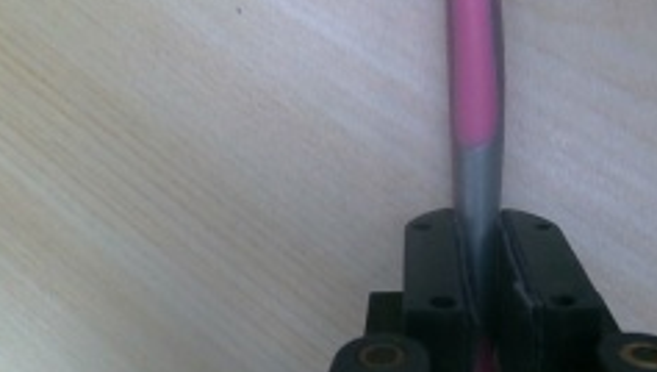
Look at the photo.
Prompt: Need depth of the spot at pixel (151, 59) from the camera. No need to be exact.
Response: approximately 13 centimeters

Prompt: Could you estimate how far the spot at pixel (469, 1) is from the camera? No need to be exact.
Response: approximately 10 centimeters

Prompt: what is distance of the spot at pixel (602, 312) to the camera
No need to be exact.
Response: approximately 7 centimeters

Prompt: Depth reading at the spot at pixel (184, 120)? No need to be exact.
Response: approximately 13 centimeters

Prompt: i need the depth for the spot at pixel (298, 237)
No need to be exact.
Response: approximately 12 centimeters

Prompt: I'd like to know the distance between the spot at pixel (469, 1) and the spot at pixel (602, 312). No need to be exact.
Response: approximately 5 centimeters

